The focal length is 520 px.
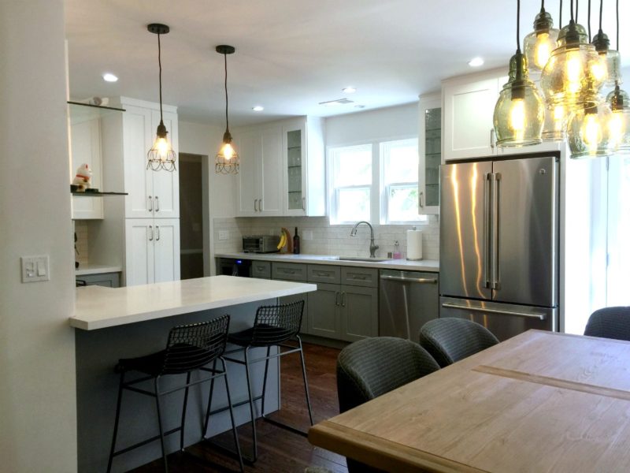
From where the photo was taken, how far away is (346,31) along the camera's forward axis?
330 centimetres

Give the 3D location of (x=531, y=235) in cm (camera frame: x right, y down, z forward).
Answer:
(161, -1, 386)

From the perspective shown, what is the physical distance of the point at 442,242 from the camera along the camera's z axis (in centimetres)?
433

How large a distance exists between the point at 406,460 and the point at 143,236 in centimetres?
439

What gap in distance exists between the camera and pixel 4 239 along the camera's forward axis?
219 centimetres

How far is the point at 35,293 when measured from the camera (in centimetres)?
228

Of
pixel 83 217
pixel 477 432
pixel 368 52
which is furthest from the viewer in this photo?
pixel 83 217

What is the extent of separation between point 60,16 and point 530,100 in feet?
6.64

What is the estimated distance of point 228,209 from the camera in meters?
6.65

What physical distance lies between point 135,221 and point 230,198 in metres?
1.79

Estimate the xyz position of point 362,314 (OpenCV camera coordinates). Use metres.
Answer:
(0.46, 0.76, 5.05)

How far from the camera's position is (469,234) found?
417cm

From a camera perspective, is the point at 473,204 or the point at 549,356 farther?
the point at 473,204

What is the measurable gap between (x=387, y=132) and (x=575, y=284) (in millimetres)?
2456

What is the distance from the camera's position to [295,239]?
248 inches

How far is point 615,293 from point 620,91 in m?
2.83

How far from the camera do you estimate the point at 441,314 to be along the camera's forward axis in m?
4.38

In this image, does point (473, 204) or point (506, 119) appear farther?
point (473, 204)

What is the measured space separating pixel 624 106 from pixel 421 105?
10.2ft

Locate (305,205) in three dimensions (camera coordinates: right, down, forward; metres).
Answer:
(-0.10, -0.35, 5.84)

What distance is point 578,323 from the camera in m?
4.12

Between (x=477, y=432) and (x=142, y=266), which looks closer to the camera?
(x=477, y=432)

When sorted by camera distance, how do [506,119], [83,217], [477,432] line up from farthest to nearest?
1. [83,217]
2. [506,119]
3. [477,432]
